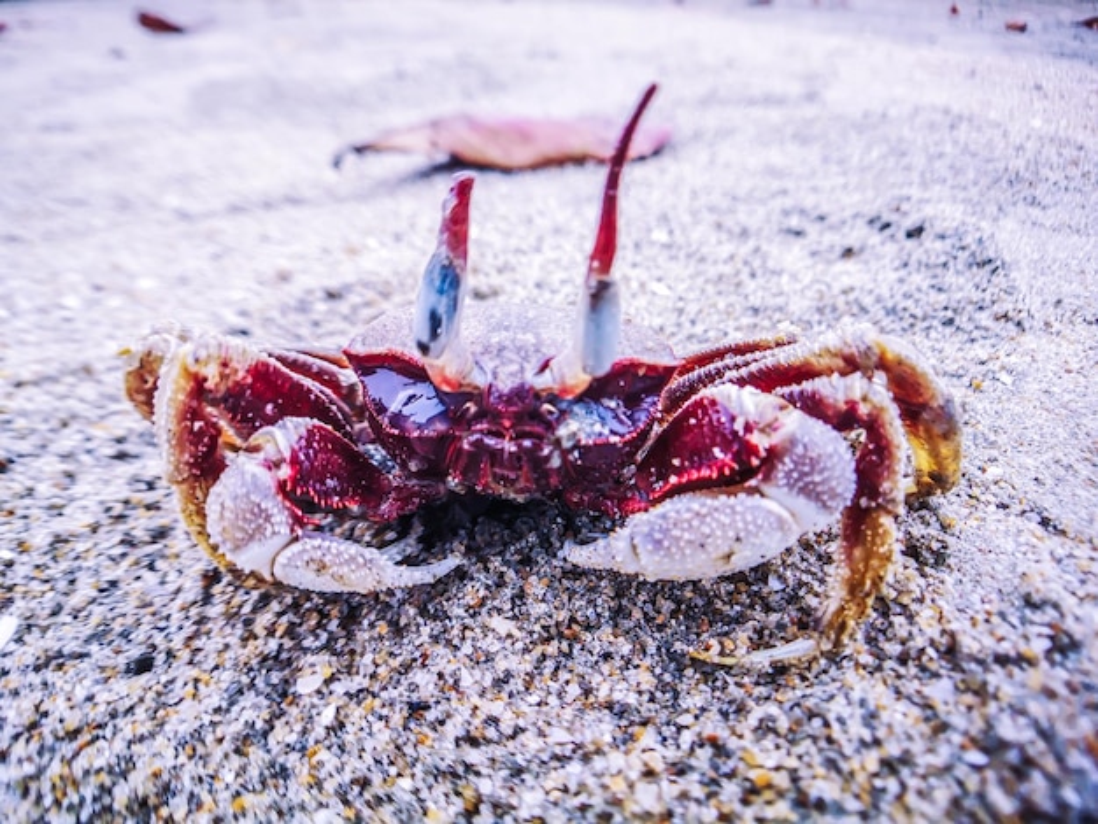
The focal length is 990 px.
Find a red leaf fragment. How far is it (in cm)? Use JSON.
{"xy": [514, 139], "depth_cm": 21.9}
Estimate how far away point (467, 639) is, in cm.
10.2
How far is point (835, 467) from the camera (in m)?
0.093
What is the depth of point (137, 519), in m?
0.121
